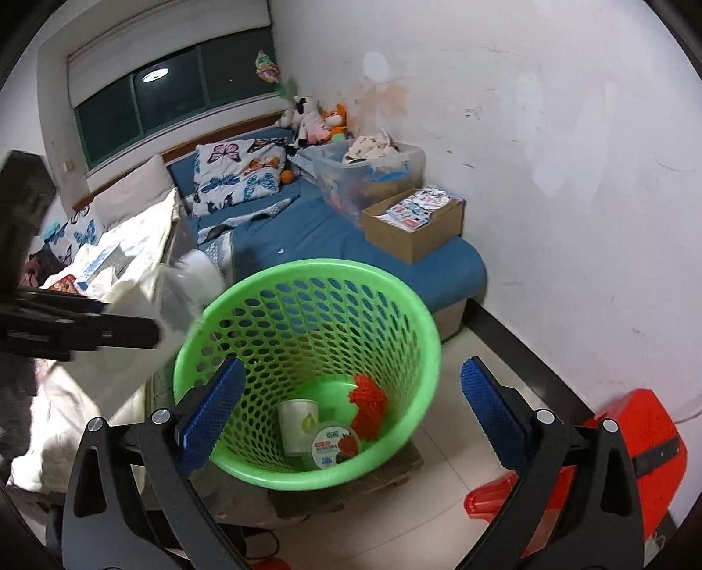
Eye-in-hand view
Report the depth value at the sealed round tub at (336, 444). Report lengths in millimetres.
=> 325
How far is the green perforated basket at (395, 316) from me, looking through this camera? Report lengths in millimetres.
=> 305
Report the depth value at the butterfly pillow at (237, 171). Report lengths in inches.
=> 55.4
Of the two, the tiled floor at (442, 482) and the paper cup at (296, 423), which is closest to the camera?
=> paper cup
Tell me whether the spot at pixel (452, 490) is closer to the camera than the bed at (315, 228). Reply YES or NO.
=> YES
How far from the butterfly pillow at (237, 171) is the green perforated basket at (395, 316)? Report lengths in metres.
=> 1.497
